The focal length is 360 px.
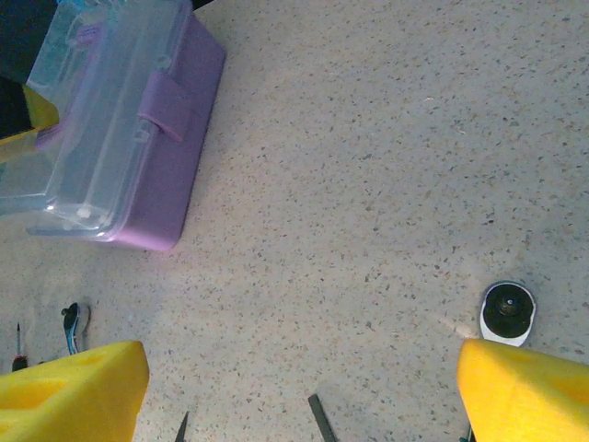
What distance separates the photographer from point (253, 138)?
0.355 m

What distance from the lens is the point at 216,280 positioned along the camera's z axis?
1.059ft

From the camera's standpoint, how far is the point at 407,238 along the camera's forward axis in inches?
9.77

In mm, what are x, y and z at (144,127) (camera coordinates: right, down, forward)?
(-137, -87, 322)

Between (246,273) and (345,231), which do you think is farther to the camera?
(246,273)

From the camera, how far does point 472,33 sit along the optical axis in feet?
0.889

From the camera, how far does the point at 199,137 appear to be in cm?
38.2

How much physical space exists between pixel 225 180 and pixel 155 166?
67 millimetres

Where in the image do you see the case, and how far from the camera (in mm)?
(156, 138), 333 mm

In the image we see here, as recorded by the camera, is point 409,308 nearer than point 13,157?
Yes

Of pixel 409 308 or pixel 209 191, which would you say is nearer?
pixel 409 308

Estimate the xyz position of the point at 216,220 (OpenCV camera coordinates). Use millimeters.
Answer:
(-76, -4, 346)

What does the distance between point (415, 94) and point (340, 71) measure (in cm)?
8.0

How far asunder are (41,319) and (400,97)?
19.24 inches

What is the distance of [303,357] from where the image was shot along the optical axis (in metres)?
0.260

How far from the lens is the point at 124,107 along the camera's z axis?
0.312 metres

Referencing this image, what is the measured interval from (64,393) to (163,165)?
0.990 ft

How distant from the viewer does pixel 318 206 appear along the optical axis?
11.49 inches
